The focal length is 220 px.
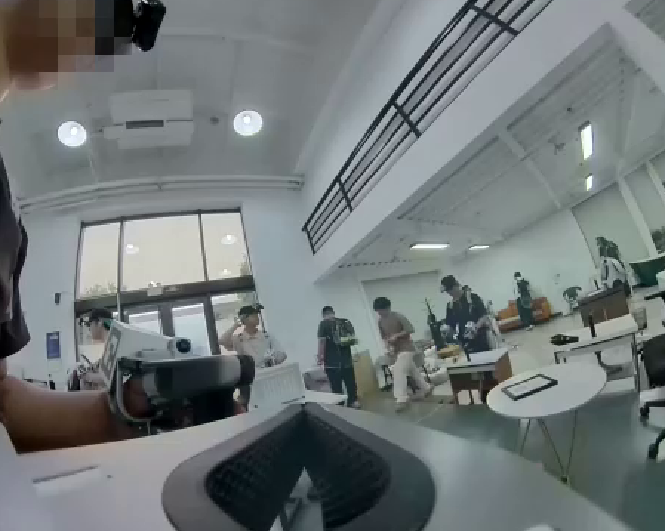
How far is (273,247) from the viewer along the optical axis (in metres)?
4.524

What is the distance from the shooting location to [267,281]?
13.810 feet

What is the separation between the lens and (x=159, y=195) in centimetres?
359.0

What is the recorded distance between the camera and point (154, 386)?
13.6 centimetres

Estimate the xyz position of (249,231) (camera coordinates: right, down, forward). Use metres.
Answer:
(-1.707, -0.732, 4.431)

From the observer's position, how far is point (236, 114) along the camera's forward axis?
11.818 ft

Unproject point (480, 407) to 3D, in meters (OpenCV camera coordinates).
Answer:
(1.571, 1.406, 1.841)

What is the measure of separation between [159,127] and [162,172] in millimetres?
1012

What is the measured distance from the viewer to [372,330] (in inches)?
190.54

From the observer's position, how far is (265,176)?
4.651 meters

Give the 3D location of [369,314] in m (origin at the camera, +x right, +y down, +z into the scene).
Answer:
(0.849, 1.095, 4.960)

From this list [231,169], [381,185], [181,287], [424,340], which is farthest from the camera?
[424,340]

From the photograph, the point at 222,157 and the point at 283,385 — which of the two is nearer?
the point at 283,385

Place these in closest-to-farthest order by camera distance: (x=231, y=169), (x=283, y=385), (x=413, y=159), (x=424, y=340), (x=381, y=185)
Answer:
(x=283, y=385) < (x=413, y=159) < (x=381, y=185) < (x=231, y=169) < (x=424, y=340)

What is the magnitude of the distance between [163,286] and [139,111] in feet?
10.371

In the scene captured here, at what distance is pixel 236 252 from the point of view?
4.316 metres

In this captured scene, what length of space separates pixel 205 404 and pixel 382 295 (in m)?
5.398

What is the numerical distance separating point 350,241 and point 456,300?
1.751 meters

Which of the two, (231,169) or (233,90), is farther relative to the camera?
(231,169)

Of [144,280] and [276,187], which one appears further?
[276,187]

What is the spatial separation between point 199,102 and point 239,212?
234.8 centimetres

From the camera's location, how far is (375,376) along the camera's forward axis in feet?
14.325

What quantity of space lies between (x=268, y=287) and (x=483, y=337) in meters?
3.580
